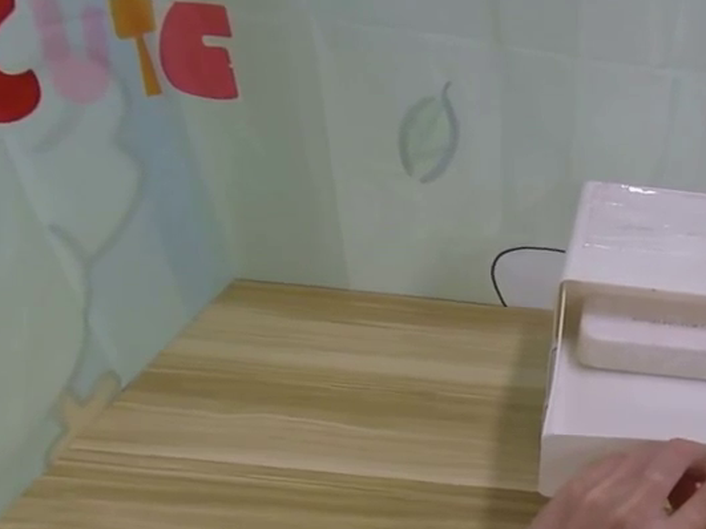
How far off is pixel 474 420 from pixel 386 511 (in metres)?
0.136

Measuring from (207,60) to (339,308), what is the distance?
1.002ft

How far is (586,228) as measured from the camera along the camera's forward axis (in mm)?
538

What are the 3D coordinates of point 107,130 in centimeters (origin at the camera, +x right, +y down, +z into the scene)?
(-19.7, -12.4, 67.0)

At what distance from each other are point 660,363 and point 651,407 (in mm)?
38

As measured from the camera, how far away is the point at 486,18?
63.3 cm

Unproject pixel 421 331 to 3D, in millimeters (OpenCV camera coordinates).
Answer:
(73, 82, 737)

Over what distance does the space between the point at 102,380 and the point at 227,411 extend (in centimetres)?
11.3

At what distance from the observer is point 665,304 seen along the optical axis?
446 millimetres

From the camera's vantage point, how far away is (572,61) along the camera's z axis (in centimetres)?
62.5

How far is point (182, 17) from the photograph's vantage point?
0.721m

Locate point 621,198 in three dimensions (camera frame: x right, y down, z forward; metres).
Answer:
(0.244, -0.072, 0.579)

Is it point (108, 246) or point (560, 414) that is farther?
point (108, 246)

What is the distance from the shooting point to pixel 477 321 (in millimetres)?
742

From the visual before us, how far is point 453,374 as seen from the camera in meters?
0.683

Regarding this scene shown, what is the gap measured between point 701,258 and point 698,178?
0.667ft

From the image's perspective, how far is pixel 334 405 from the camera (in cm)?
67.1

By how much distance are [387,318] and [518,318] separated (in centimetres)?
14.8

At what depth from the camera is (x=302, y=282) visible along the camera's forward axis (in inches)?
33.87
